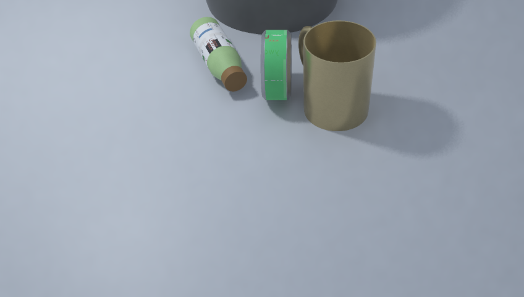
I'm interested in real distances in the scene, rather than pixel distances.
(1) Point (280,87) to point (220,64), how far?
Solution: 10 centimetres
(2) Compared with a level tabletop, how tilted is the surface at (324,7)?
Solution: 78°
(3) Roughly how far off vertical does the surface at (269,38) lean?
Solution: 87°
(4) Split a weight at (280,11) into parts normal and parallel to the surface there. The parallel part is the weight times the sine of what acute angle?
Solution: 79°
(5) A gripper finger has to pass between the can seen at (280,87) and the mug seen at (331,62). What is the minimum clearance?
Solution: 1 centimetre
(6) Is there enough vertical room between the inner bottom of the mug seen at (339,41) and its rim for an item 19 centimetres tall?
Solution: Nope
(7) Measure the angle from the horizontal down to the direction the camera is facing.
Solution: 45°
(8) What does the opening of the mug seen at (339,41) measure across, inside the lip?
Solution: 8 centimetres
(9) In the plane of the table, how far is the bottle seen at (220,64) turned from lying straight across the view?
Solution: 68°
